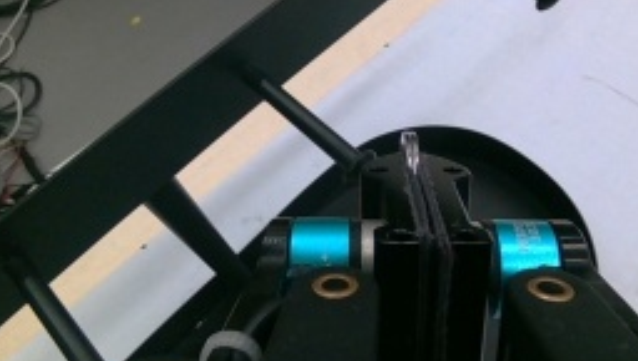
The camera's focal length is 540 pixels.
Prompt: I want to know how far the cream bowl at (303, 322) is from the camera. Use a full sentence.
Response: I don't see a cream bowl.

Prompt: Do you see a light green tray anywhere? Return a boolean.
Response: False

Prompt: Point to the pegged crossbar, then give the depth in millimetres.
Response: (140, 185), 131 millimeters

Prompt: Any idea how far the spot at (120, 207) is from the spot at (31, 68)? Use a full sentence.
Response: The distance separating the spot at (120, 207) and the spot at (31, 68) is roughly 1318 millimeters.

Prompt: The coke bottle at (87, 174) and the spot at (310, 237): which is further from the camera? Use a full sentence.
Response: This photo doesn't show any coke bottle.

